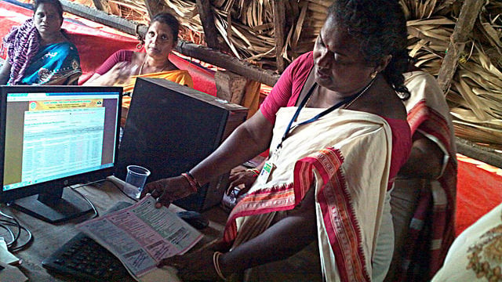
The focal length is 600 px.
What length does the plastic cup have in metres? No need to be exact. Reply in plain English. I'd guess 0.1 metres.
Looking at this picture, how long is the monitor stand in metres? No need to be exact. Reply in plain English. About 0.2 metres.
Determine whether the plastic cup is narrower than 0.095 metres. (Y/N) Y
